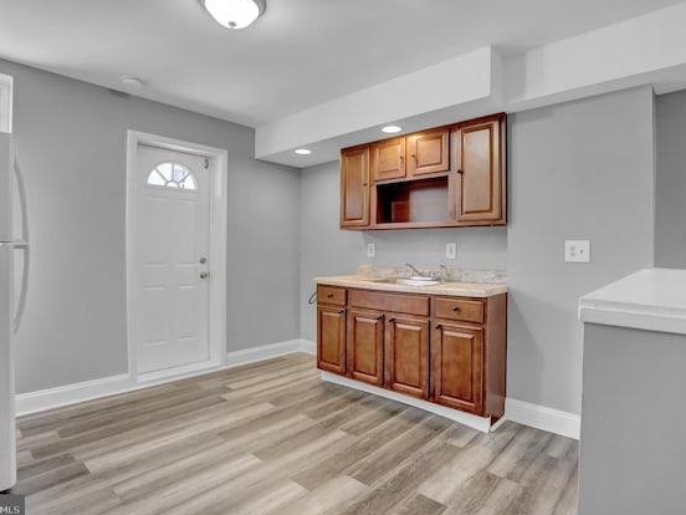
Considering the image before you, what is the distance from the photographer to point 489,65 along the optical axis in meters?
2.56

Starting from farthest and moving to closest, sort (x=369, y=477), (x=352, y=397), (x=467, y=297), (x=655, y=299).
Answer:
(x=352, y=397)
(x=467, y=297)
(x=369, y=477)
(x=655, y=299)

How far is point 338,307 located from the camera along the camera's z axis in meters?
3.47

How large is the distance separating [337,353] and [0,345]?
7.54 feet

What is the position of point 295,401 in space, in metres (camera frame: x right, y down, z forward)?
(-0.38, 1.13, 3.16)

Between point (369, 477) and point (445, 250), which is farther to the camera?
point (445, 250)

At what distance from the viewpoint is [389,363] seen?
122 inches

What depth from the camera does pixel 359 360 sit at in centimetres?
331

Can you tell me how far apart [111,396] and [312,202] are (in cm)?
273

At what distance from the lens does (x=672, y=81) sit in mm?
2323

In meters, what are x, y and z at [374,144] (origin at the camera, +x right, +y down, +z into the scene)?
(0.28, -1.00, 3.58)

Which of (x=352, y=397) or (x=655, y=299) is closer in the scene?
(x=655, y=299)

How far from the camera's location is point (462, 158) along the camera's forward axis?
3001 mm

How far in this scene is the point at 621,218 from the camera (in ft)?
7.99

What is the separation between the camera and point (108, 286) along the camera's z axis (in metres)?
3.23

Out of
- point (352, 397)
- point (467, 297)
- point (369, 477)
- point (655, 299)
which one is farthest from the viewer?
point (352, 397)

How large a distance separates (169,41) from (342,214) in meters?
1.98

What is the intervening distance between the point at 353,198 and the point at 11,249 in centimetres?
259

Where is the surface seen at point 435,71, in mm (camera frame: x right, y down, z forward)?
(648, -1302, 2819)

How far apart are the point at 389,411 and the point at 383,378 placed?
25 cm

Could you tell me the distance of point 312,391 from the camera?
11.1 feet

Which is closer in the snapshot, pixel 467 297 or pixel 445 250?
pixel 467 297

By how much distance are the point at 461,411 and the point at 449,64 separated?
7.75 ft
